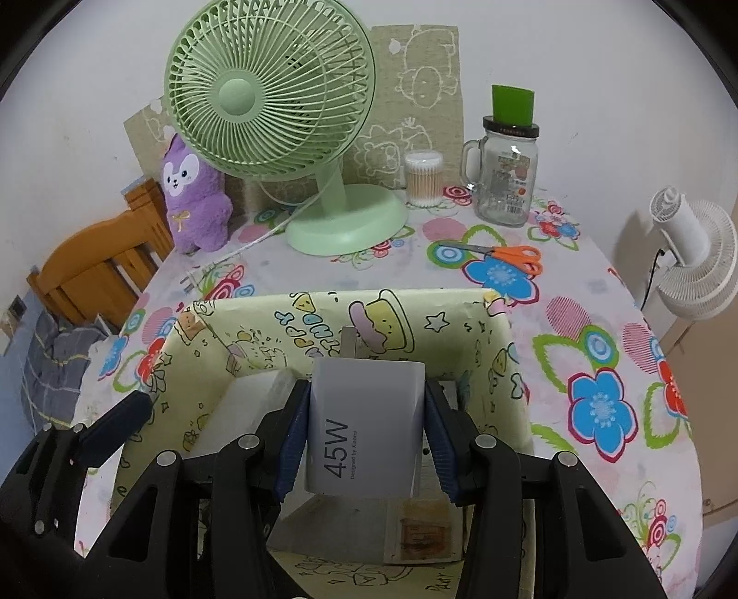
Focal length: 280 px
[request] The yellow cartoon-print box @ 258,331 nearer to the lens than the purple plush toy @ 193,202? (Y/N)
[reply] Y.
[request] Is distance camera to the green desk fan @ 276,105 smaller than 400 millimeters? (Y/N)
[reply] Y.
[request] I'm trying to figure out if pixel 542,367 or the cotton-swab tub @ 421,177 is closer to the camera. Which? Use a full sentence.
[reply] In the depth comparison of pixel 542,367 and the cotton-swab tub @ 421,177, the closer one is pixel 542,367.
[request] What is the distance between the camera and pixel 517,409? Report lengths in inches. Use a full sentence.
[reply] Relative to the camera, pixel 517,409 sits at a depth of 3.8 inches.
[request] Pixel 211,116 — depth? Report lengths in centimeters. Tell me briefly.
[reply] Measured from the camera, pixel 211,116 is 17.8 centimeters away.
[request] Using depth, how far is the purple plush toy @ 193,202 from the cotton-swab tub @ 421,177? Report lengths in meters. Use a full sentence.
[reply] The segment joining the purple plush toy @ 193,202 and the cotton-swab tub @ 421,177 has a length of 0.342 meters.
